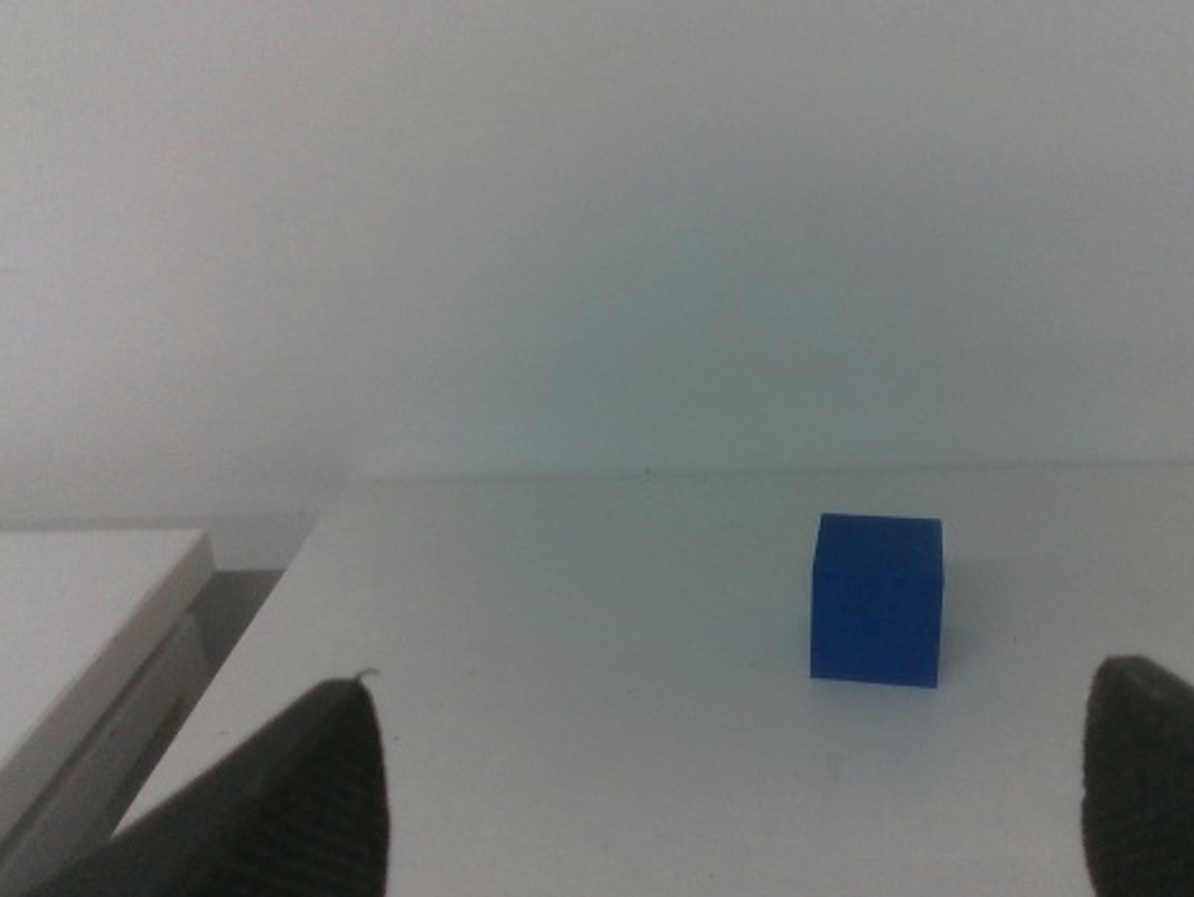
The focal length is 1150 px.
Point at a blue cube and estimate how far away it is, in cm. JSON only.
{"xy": [880, 555], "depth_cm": 45.6}
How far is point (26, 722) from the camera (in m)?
0.46
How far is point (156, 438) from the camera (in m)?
0.64
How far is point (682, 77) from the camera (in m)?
0.56
